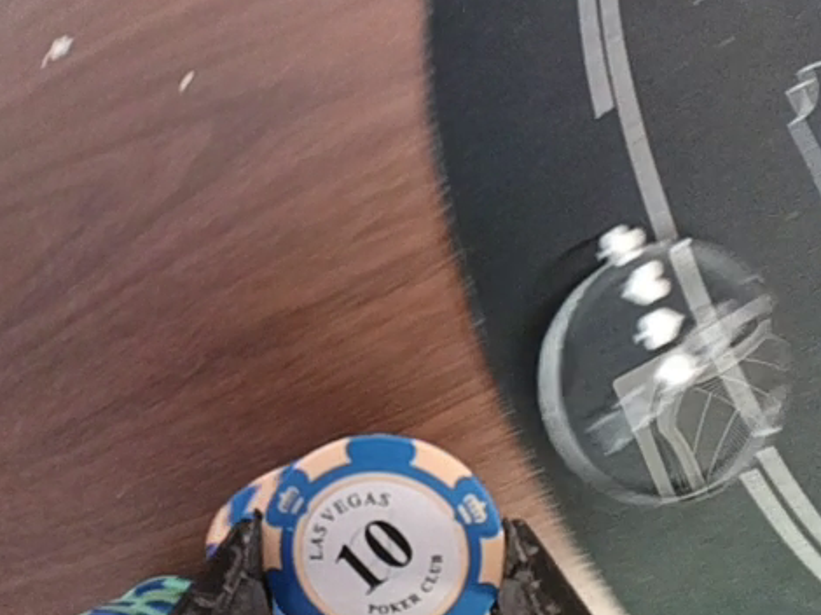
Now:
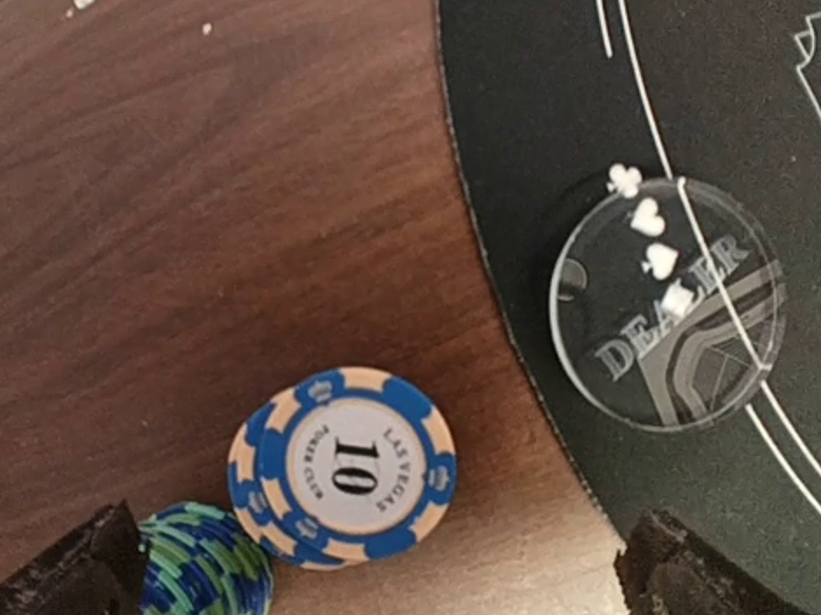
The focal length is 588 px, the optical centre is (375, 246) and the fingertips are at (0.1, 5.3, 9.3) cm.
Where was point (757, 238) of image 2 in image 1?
[759, 300]
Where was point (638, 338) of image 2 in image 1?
[635, 408]
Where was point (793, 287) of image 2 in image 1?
[795, 348]
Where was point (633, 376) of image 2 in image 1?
[629, 448]
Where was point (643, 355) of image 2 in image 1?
[640, 426]
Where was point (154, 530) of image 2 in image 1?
[131, 609]
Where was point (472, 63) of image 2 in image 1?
[464, 121]
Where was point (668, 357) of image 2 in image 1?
[665, 427]
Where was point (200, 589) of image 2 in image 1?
out of view
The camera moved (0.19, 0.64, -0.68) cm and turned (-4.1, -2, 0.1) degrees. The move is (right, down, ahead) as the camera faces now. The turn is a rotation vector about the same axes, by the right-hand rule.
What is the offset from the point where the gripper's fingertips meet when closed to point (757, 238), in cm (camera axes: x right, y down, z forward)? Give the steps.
Same point in image 1: (759, 300)
Lens distortion: large, but it mostly cancels out here
Corrected for the turn = (759, 300) rotated by (4.1, 2, -0.1) degrees = (787, 258)
Shift in x = 787 − 757 = 30 px
Pixels from centre = 787 − 375 = 412 px
Depth = (focal length × move right − pixels from centre × move ahead) / shift = (588 × 0.19 − 412 × (-0.68)) / 30 = (111.72 − (-280.16)) / 30 = 391.88 / 30 = 13.1 cm
Right of the camera ≈ 9.9 cm
Down from the camera ≈ -0.2 cm
Offset = (right, down, depth) − fingertips = (9.9, -0.2, 13.1) − (0.1, 5.3, 9.3) = (9.8, -5.5, 3.8) cm
Between the fingers? no
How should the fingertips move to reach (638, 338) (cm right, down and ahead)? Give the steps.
Same point in image 1: (635, 408)
Lens distortion: too large to triangulate
Depth ≈ 12.7 cm
Right of the camera ≈ 6.1 cm
Down from the camera ≈ 2.1 cm
Offset = (right, down, depth) − fingertips = (6.1, 2.1, 12.7) − (0.1, 5.3, 9.3) = (6.0, -3.2, 3.4) cm
Between the fingers? no
